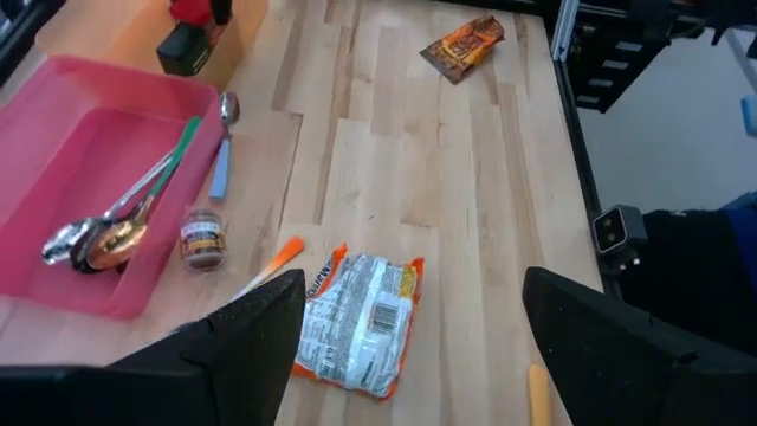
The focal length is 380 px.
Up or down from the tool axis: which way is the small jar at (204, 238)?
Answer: down
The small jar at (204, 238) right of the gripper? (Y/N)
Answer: N
